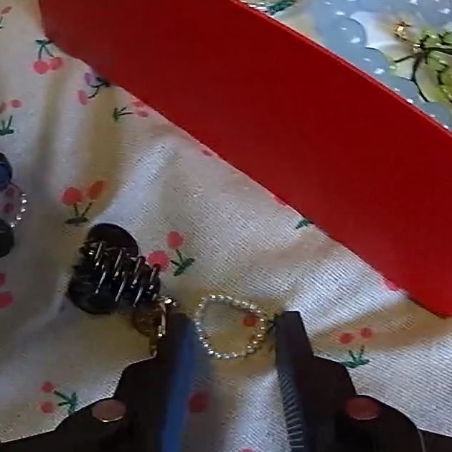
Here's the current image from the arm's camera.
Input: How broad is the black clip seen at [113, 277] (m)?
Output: Around 0.023 m, I'd say.
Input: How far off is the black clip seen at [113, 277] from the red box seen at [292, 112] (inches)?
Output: I'd say 2.4 in.
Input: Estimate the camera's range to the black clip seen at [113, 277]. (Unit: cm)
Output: Close to 10.9 cm.
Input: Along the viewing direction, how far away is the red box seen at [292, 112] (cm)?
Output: It's roughly 10.1 cm from the lens.
